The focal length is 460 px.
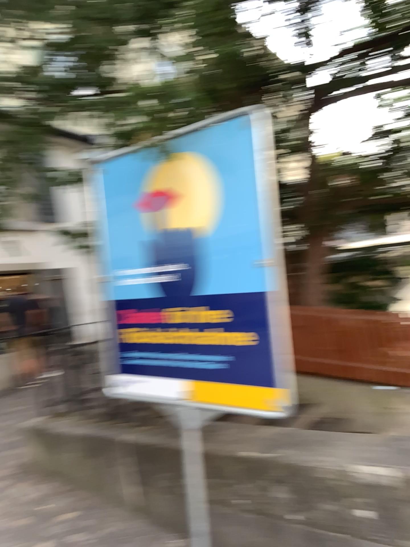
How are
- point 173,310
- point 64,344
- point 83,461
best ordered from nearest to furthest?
point 173,310 → point 83,461 → point 64,344

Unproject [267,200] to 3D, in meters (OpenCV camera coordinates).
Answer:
(0.24, -0.28, 1.82)

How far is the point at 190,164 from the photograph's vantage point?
2.07 meters

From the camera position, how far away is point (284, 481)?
2.39 metres

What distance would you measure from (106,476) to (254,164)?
2.71 metres

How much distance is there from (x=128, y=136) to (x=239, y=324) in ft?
3.98

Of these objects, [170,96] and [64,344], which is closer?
[170,96]

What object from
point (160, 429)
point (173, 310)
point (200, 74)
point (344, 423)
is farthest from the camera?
point (160, 429)

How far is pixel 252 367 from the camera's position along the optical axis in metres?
1.92

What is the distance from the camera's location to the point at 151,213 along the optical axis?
87.6 inches

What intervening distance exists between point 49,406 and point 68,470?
2.15 ft

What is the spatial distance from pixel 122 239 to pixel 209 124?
0.77 metres

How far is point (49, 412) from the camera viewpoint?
13.9ft

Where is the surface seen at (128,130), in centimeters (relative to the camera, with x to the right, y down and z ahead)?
(-41, -75, 244)

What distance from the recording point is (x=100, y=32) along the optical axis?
3037 millimetres

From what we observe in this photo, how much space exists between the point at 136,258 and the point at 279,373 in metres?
0.92

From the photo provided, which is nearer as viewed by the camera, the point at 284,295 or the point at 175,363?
the point at 284,295

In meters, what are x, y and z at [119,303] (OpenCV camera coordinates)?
(-0.45, 0.17, 2.40)

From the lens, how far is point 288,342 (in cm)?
188

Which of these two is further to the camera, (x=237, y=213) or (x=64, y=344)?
(x=64, y=344)

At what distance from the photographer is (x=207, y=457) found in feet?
9.00

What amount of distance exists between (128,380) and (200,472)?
33.6 inches

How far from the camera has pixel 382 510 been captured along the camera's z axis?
6.70ft
